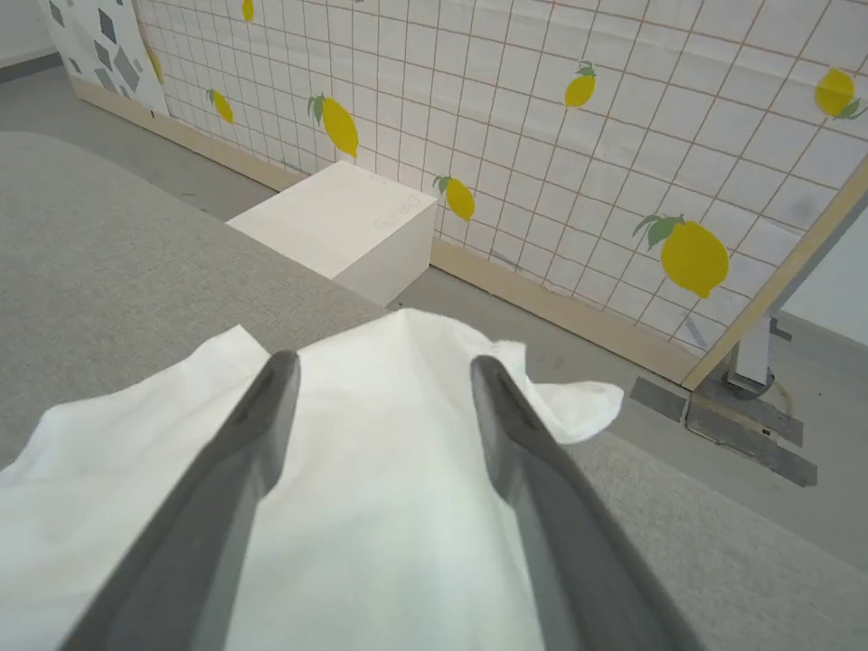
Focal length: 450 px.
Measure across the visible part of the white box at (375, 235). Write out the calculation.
Real size ~ 28.6 cm
Edge pixels: (288, 189), (429, 263)
Size in pixels = sqrt((429 - 288)**2 + (263 - 189)**2) = 159 px
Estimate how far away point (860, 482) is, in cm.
58.5
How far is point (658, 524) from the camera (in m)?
0.18
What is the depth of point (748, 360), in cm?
62.9
